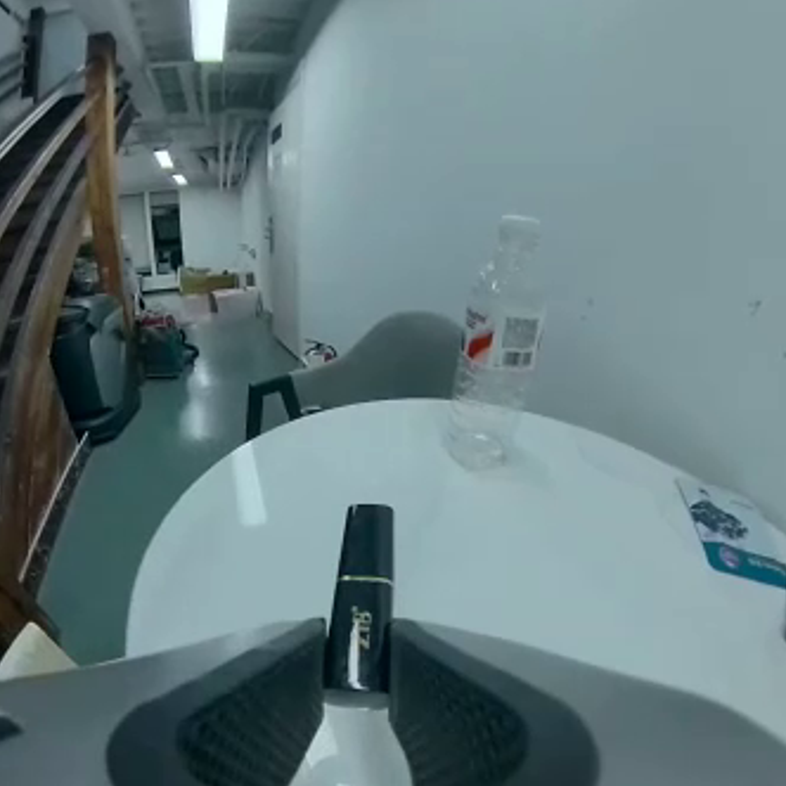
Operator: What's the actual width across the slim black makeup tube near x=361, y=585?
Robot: Side to side, the width of the slim black makeup tube near x=361, y=585 is about 2.0 cm.
